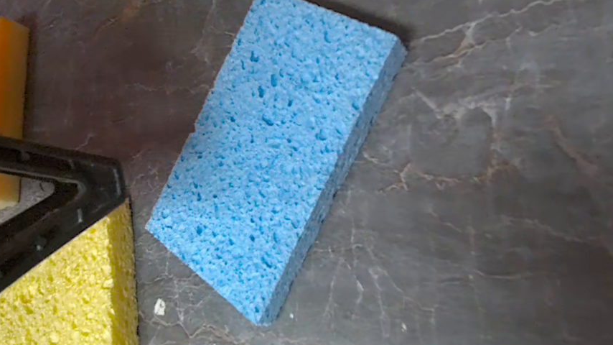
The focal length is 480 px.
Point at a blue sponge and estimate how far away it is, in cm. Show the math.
Pixel: (307, 74)
Endpoints: (206, 281), (337, 14)
Size in the image = √((337 - 206)² + (281 - 14)²) = 297 px
Real size ≈ 11.9 cm
Depth = focal length · real size / size in the image = 480 · 11.9 / 297 = 19.2 cm
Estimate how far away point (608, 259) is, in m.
0.154
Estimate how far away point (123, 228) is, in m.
0.243
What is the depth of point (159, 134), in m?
0.254
